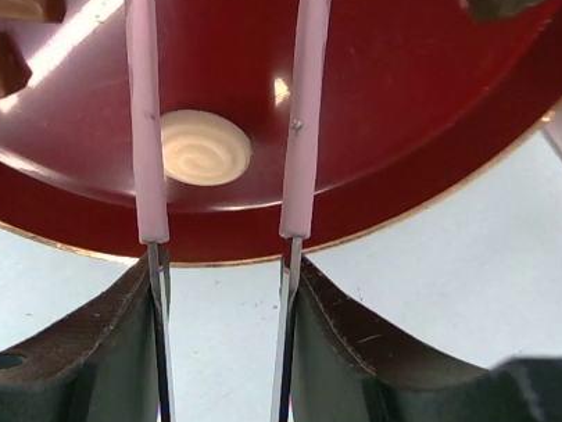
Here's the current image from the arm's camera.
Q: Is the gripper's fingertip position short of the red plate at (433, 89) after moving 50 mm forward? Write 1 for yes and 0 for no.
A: 1
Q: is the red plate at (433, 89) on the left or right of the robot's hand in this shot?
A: right
